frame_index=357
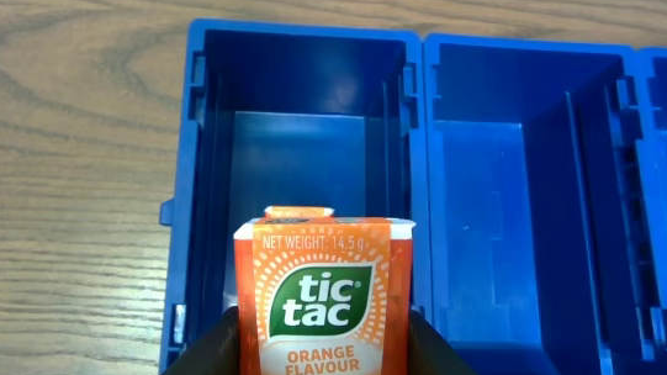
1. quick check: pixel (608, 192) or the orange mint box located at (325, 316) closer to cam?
The closer one is the orange mint box located at (325, 316).
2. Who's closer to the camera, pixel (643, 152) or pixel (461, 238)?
Going with pixel (643, 152).
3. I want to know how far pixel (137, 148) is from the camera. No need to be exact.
Approximately 0.23 m.
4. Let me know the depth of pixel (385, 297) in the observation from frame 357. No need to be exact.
Close to 0.08 m.
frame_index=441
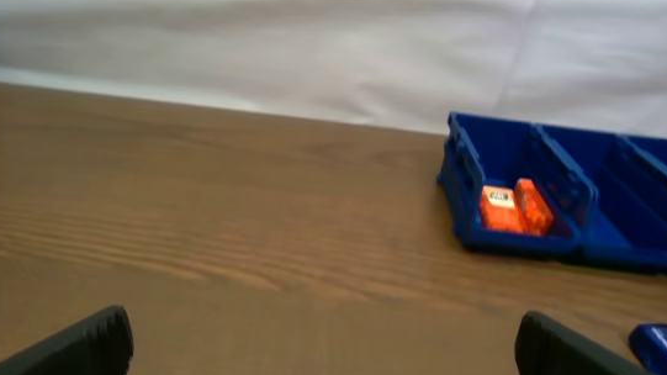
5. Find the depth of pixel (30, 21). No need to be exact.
0.55 m, roughly.
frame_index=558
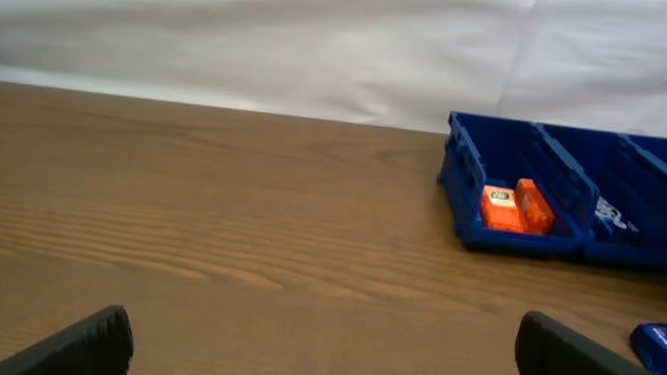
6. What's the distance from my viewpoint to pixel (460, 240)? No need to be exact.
It's roughly 0.40 m from the lens.
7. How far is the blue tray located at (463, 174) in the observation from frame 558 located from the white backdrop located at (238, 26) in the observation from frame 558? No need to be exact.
Best guess: 0.36 m.
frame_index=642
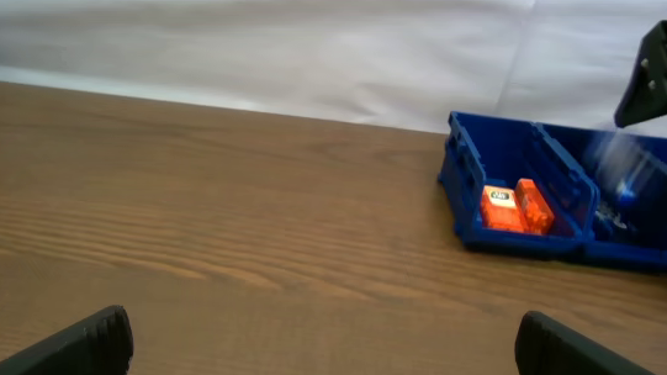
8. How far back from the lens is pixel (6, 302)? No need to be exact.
Somewhere near 0.27 m.
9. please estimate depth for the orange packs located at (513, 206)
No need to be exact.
About 0.40 m from the camera.
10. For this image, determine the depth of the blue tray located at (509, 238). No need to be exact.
The camera is 0.37 m from the blue tray located at (509, 238).
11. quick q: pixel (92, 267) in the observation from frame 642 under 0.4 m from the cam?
Yes
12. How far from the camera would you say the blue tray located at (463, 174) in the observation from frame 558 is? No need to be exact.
0.41 m from the camera.
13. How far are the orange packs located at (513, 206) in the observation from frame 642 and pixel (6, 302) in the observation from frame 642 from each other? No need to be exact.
It's about 0.44 m.
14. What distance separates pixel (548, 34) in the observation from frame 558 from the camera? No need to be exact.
0.53 m, roughly.
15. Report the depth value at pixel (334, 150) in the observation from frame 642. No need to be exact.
I'd estimate 0.53 m.
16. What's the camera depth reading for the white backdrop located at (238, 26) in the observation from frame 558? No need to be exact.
It's 0.54 m away.
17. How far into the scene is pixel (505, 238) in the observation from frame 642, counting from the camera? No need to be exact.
Depth: 0.37 m.
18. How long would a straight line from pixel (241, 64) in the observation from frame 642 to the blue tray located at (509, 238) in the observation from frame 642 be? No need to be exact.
approx 0.42 m
